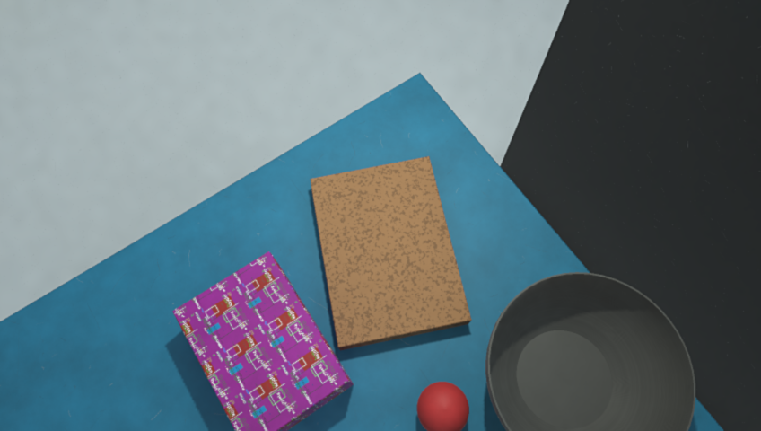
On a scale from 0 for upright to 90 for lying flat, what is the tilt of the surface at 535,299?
~27 degrees.

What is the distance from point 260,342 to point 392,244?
~0.19 m.

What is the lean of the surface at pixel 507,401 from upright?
~42 degrees.

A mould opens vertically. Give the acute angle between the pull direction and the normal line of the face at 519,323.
~49 degrees.

